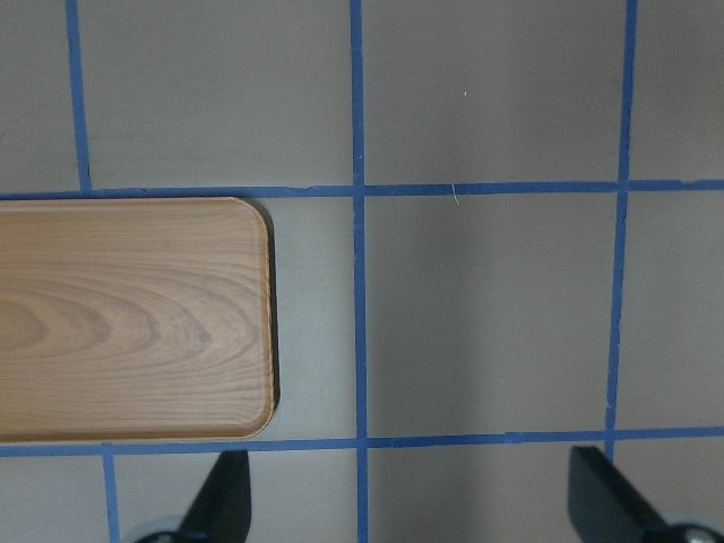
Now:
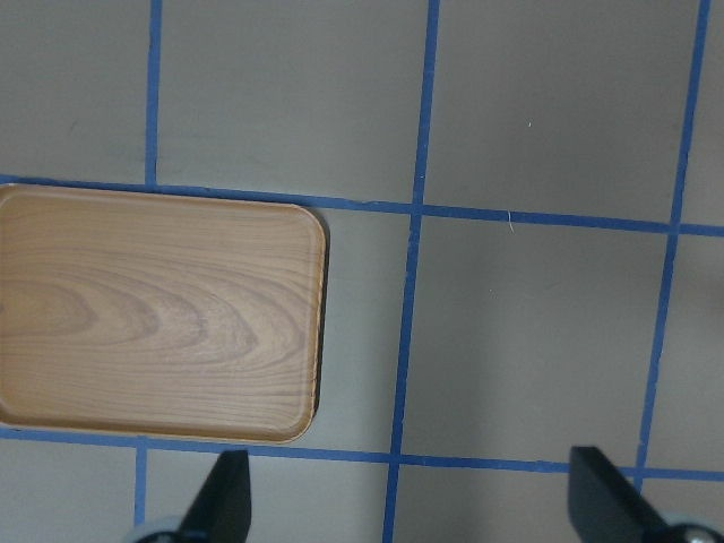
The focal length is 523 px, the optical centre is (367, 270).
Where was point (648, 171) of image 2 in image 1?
[591, 130]
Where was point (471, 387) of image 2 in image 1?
[431, 365]
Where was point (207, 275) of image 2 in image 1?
[153, 276]
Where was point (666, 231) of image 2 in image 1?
[615, 189]
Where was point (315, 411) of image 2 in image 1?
[275, 403]
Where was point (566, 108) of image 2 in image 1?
[501, 72]
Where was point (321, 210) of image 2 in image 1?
[262, 201]
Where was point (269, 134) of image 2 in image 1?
[200, 127]
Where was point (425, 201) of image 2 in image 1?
[367, 182]
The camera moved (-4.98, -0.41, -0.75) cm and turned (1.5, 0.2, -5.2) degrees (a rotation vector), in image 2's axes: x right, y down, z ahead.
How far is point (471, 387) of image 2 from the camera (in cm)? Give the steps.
Same point in image 1: (431, 365)
Lens distortion: small
With the camera's turn undone = (431, 365) rotated by (-1.5, -0.2, 5.2) degrees = (420, 385)
Disparity in x = 420 - 471 = -51 px
Pixels from centre = 420 - 367 = 53 px
Depth = (focal length × move right - pixels from centre × move ahead) / disparity = (523 × (-4.98) - 53 × (-0.75)) / (-51) = (-2604.54 - (-39.75)) / (-51) = -2564.79 / (-51) = 50.3 cm
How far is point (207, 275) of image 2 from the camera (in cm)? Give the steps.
Same point in image 1: (153, 276)
Lens distortion: small
With the camera's turn undone = (153, 276) rotated by (-1.5, -0.2, 5.2) degrees = (151, 270)
Disparity in x = 151 - 207 = -56 px
Pixels from centre = 151 - 367 = -216 px
Depth = (focal length × move right - pixels from centre × move ahead) / disparity = (523 × (-4.98) - (-216) × (-0.75)) / (-56) = (-2604.54 - 162) / (-56) = -2766.54 / (-56) = 49.4 cm
